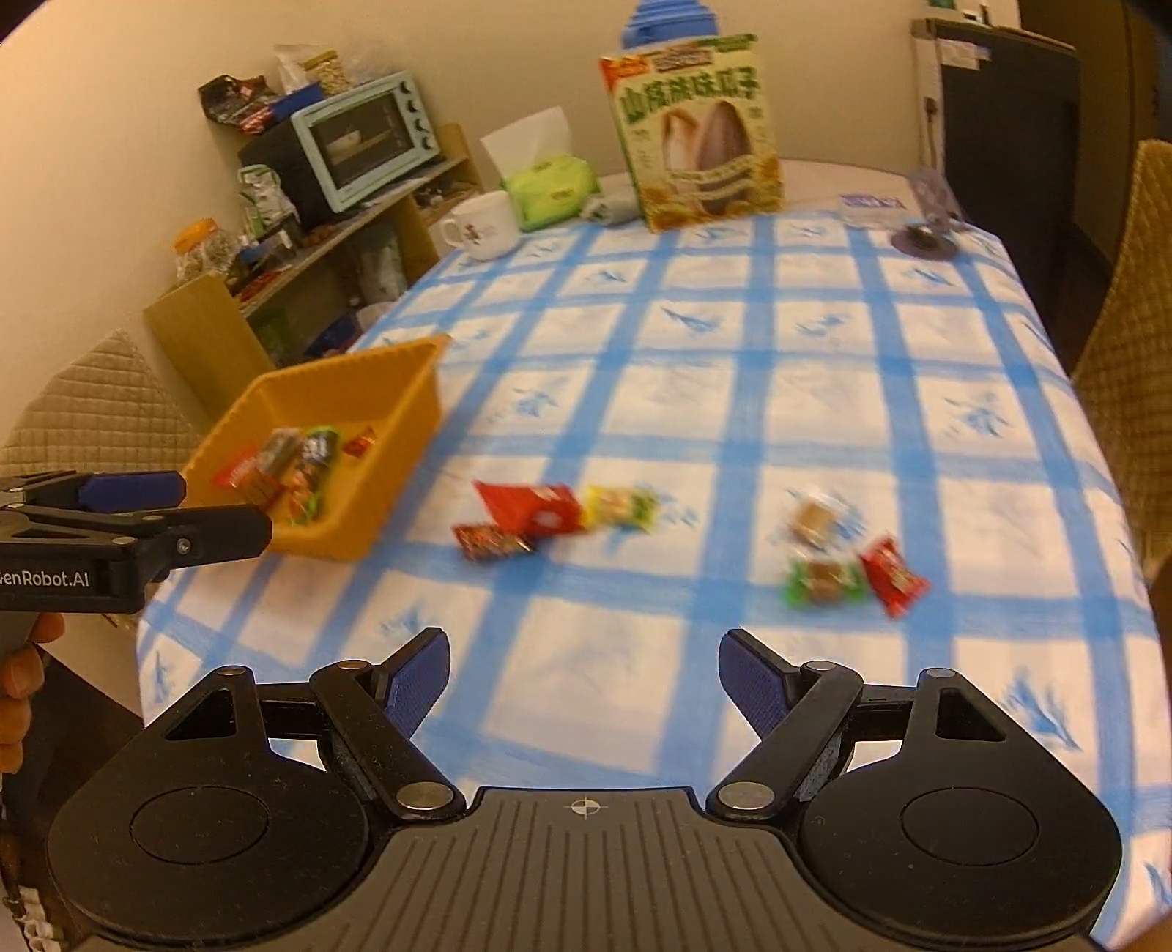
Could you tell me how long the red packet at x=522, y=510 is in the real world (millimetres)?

59 millimetres end to end.

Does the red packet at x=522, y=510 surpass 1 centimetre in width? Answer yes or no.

Yes.

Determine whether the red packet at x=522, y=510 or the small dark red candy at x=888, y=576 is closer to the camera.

That's the small dark red candy.

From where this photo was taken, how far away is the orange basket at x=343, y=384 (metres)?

Around 0.476 metres.

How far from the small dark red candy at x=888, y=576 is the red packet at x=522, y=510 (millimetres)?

I'd say 204 millimetres.

